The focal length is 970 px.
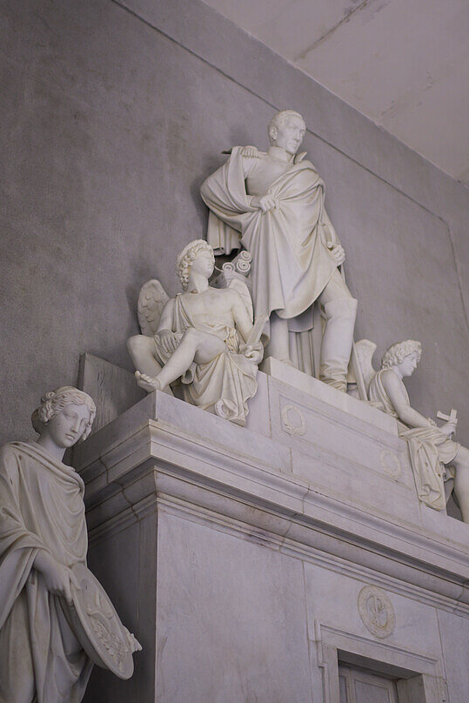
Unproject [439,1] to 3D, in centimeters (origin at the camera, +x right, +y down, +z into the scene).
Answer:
(201, -343, 957)

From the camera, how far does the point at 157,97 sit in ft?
26.4

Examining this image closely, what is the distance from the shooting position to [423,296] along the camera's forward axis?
31.4 feet

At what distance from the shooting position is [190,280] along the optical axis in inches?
242

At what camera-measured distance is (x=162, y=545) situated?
452 centimetres

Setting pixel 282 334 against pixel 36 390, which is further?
pixel 282 334

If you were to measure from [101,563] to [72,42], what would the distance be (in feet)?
14.6

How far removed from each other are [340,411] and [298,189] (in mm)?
2088

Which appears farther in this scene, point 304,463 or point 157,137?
point 157,137

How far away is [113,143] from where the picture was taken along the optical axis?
742 centimetres

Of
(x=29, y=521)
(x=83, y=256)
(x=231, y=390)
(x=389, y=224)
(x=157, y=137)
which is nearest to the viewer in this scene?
(x=29, y=521)

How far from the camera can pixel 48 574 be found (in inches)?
160

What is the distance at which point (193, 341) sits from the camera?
5634 mm

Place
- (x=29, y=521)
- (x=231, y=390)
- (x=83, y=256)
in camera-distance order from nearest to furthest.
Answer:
(x=29, y=521), (x=231, y=390), (x=83, y=256)

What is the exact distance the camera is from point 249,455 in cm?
512

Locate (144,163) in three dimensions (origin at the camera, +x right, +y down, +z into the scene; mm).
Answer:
(-704, -1478, 7586)

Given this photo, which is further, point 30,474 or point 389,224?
point 389,224

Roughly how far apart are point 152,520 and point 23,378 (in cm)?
154

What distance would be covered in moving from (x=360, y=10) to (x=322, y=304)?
3.84 m

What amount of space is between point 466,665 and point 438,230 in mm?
5623

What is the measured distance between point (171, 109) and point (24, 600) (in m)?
5.11

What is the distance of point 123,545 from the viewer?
4.75 metres

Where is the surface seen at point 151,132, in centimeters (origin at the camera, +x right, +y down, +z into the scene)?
(-67, -177, 781)
